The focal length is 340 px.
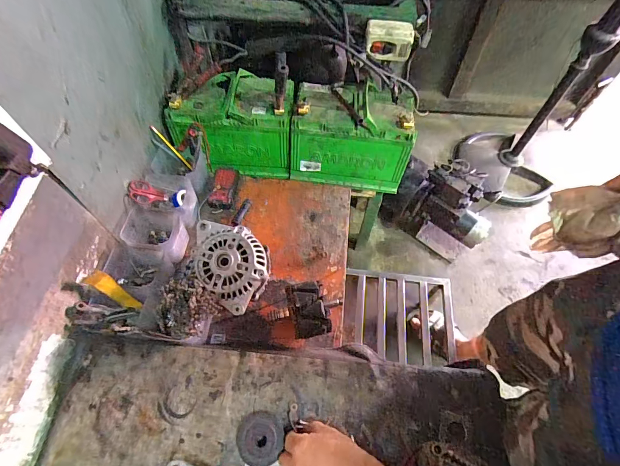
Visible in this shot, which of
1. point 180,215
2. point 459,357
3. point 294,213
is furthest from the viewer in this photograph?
point 459,357

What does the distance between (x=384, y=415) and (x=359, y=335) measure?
61.2 centimetres

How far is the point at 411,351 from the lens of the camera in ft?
3.679

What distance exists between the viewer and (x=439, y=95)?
1.607m

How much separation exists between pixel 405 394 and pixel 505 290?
87.4 cm

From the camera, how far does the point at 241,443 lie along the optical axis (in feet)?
1.666

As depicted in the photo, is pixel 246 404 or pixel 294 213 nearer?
pixel 246 404

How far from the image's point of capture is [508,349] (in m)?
0.735

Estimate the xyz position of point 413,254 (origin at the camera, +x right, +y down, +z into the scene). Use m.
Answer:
(0.394, 0.082, 1.305)

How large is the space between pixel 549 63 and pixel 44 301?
6.365ft

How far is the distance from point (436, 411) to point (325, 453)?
0.222 meters

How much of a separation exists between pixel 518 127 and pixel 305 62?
1250mm

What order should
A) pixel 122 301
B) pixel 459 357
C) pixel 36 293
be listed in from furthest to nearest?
pixel 459 357
pixel 122 301
pixel 36 293

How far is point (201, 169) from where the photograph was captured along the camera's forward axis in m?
0.882

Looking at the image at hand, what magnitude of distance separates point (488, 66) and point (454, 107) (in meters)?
0.218

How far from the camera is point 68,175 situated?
0.563m

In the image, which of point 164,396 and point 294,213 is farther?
point 294,213

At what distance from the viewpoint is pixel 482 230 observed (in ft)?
3.897

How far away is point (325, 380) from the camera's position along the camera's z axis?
582 millimetres

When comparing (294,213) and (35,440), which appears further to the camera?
(294,213)

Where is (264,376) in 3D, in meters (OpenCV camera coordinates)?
(-0.077, 0.243, 0.585)

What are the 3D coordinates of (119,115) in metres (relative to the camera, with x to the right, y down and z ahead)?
(-0.380, -0.233, 0.684)

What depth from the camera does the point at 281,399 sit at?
1.870 feet
